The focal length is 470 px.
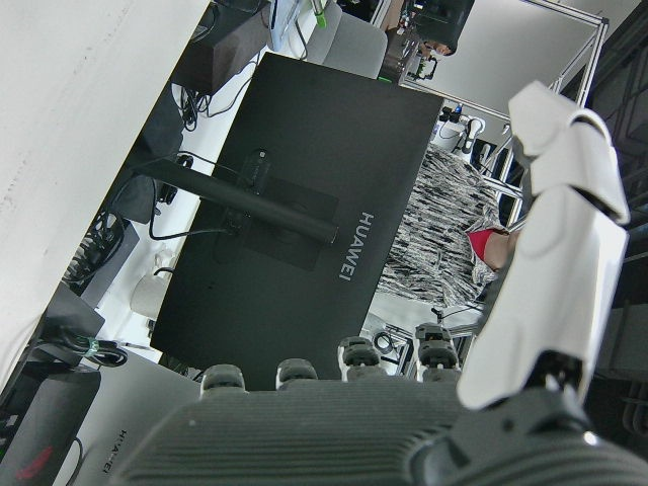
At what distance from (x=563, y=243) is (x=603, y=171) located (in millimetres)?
22

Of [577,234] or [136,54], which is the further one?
[136,54]

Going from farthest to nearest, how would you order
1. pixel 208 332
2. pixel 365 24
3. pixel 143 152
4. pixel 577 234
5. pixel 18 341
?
1. pixel 365 24
2. pixel 208 332
3. pixel 143 152
4. pixel 18 341
5. pixel 577 234

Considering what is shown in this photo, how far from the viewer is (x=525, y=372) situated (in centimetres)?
8.3

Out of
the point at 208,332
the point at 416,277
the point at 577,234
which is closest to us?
the point at 577,234

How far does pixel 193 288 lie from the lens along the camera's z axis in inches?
29.67

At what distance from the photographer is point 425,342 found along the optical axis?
18.9 centimetres

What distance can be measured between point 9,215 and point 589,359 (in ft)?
1.53

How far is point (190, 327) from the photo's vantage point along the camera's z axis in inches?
29.57

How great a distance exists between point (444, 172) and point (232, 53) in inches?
36.15

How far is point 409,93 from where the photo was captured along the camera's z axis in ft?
2.40

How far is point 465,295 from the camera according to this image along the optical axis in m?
1.46

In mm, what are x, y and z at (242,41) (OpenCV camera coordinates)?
(-134, -334, 764)

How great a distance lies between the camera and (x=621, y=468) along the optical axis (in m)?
0.07

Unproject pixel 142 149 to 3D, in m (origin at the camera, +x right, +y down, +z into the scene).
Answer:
(-0.259, -0.138, 0.665)

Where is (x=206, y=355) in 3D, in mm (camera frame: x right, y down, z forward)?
(-188, 172, 741)

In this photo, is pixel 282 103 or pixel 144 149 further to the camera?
pixel 282 103

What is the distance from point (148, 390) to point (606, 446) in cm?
84.4

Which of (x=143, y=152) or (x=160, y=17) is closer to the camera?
(x=160, y=17)

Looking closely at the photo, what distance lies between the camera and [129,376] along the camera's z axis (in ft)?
2.70

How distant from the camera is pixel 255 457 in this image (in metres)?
0.09

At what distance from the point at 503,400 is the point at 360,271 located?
620 mm

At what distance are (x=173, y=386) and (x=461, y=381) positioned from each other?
2.603 ft
